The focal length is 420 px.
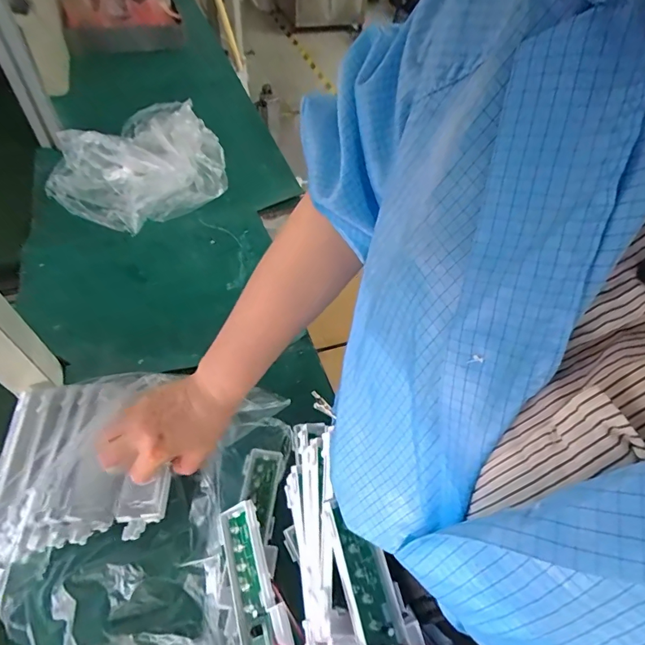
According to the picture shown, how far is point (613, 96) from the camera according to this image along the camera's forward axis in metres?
0.140

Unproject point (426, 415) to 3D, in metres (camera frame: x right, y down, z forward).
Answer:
(0.050, 0.045, 0.202)

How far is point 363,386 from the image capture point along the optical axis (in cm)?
26.0

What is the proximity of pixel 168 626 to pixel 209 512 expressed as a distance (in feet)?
0.307

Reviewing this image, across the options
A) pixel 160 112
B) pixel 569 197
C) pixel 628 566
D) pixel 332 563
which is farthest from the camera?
pixel 160 112

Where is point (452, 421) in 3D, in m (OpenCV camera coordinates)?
(0.057, 0.043, 0.184)

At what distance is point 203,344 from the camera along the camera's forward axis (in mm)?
538

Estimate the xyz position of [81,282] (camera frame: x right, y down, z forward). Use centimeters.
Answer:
(-33.9, -5.6, 59.3)

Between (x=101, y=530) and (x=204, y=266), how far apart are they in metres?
0.370

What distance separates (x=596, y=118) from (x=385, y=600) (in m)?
0.311

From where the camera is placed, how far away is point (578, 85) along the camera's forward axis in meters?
0.145

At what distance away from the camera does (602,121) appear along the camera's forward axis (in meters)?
0.142

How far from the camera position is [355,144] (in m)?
0.273

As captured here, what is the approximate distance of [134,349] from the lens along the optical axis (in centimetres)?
52.9

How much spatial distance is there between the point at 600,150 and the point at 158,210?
66.7 centimetres

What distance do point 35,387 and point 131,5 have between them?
4.093 feet

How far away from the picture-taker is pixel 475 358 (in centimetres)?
17.2

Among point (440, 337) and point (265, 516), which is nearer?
point (440, 337)

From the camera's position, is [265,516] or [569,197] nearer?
[569,197]

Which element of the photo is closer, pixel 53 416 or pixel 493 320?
pixel 493 320

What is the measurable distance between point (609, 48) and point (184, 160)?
689mm

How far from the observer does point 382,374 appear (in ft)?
0.785

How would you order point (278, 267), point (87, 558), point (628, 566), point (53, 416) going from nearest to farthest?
1. point (628, 566)
2. point (278, 267)
3. point (87, 558)
4. point (53, 416)
